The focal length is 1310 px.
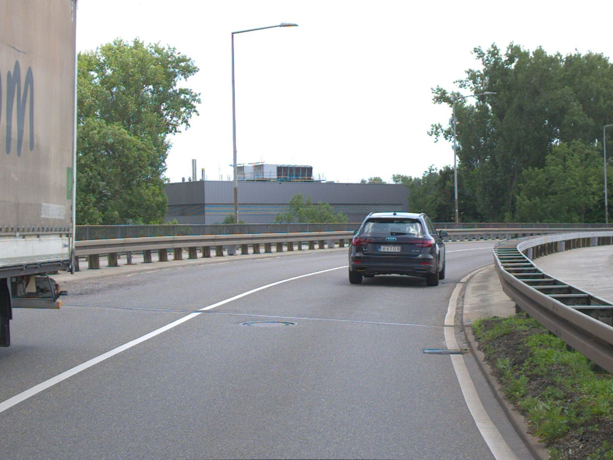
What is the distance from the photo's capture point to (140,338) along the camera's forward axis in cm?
1574

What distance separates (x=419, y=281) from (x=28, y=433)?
18.0 meters

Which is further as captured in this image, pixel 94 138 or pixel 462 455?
pixel 94 138

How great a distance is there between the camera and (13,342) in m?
11.7

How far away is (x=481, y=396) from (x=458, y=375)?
1369mm

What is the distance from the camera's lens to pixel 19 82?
37.7ft

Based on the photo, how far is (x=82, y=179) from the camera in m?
14.0

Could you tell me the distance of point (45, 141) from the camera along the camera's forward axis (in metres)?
12.4

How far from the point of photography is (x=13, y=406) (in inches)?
415

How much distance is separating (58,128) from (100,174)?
194 cm

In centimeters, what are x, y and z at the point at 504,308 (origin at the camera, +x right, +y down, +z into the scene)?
(279, 110, 1852)

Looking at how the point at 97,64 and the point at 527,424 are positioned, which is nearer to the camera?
the point at 527,424

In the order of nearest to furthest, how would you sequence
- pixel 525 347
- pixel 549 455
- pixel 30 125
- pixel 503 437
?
1. pixel 549 455
2. pixel 503 437
3. pixel 30 125
4. pixel 525 347

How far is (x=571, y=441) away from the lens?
8130 mm

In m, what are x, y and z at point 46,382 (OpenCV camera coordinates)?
(-2.35, 1.37, 11.85)

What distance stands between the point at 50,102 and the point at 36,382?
2.68 m

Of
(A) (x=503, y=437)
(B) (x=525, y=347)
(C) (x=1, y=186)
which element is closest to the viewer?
(A) (x=503, y=437)

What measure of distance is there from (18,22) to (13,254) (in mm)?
2052

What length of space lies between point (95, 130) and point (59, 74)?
65.0 inches

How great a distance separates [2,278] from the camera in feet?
35.9

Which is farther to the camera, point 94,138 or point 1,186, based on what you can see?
point 94,138

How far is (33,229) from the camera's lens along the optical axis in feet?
39.2

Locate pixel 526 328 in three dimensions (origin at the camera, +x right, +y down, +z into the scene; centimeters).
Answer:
(242, 107, 1446)
